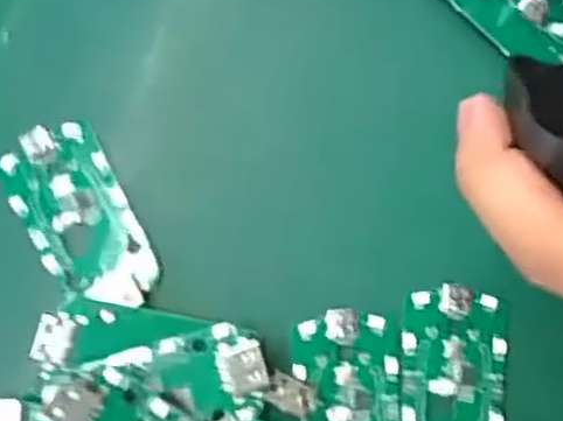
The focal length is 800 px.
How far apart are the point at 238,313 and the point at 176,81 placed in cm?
8.7

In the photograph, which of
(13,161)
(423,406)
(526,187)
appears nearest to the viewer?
(526,187)

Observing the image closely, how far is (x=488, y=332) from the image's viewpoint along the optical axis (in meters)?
0.24

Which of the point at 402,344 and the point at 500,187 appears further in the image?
the point at 402,344

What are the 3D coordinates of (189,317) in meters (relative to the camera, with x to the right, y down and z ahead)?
(-0.027, 0.032, 0.250)

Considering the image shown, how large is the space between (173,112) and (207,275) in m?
0.06

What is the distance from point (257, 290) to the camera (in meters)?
0.26

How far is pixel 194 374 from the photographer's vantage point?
241 millimetres

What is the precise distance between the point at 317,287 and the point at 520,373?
0.07m

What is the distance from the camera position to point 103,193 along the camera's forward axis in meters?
0.26

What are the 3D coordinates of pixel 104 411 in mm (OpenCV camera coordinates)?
(-48, 55, 235)

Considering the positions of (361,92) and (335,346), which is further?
(361,92)

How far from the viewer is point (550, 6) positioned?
0.25m

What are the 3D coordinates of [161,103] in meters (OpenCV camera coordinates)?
(-0.041, -0.037, 0.285)

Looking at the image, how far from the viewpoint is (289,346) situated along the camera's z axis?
25.0 cm

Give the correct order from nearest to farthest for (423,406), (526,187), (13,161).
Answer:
(526,187), (423,406), (13,161)

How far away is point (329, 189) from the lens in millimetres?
275

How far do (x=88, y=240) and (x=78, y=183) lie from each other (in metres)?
0.02

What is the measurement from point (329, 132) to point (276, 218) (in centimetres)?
3.7

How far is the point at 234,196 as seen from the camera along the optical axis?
0.27 m

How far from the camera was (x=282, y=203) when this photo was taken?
0.897 feet

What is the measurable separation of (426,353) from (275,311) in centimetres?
4.9
